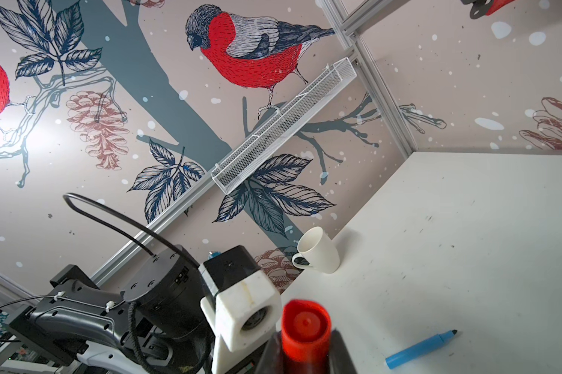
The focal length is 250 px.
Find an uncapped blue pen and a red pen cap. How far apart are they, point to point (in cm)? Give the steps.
Uncapped blue pen: pixel (420, 350), depth ≈ 39.4 cm
Red pen cap: pixel (305, 340), depth ≈ 7.2 cm
Offset in the image plane ≈ 25.6 cm
Depth offset = 39.4 − 7.2 = 32.2 cm
Straight-line distance = √(offset in the image plane² + depth offset²) = √(25.6² + 32.2²) = 41.1 cm
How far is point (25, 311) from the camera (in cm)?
32.4
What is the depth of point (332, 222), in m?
0.84
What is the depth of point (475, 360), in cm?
35.0
